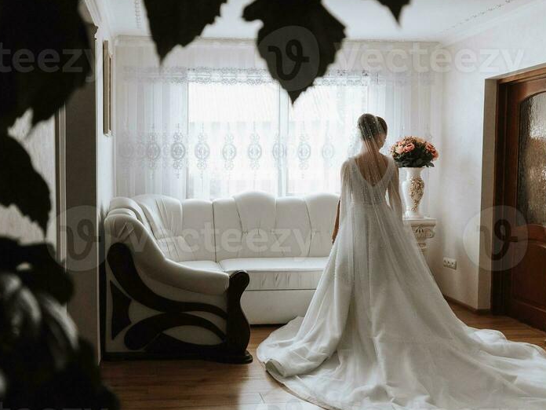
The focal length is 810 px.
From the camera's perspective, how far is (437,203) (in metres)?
7.89

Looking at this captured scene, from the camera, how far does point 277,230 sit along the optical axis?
7372mm

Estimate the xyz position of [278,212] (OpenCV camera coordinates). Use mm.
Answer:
(51, 72, 7415)

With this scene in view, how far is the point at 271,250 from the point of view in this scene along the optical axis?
24.1 feet

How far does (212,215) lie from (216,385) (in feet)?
9.46

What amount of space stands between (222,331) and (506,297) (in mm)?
2795

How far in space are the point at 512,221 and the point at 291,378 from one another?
2823mm

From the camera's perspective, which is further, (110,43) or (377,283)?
(110,43)

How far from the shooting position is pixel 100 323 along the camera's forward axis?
530cm

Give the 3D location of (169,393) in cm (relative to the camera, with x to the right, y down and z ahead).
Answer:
(-57, 104, 446)

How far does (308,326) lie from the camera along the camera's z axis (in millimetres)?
5156

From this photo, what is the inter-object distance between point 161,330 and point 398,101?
12.3 feet

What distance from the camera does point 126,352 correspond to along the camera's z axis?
5301mm

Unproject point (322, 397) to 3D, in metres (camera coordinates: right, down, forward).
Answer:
(0.26, 1.02, 4.24)

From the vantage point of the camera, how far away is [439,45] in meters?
7.91

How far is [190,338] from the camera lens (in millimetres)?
5292

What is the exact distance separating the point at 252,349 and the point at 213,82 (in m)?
3.03

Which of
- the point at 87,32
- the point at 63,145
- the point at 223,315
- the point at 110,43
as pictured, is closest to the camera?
the point at 87,32

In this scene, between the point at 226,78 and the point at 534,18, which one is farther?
the point at 226,78

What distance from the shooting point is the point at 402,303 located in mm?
4620

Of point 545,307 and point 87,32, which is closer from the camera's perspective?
point 87,32

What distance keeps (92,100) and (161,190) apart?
105 inches

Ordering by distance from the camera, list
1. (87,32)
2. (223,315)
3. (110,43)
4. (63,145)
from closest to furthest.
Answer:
1. (87,32)
2. (63,145)
3. (223,315)
4. (110,43)
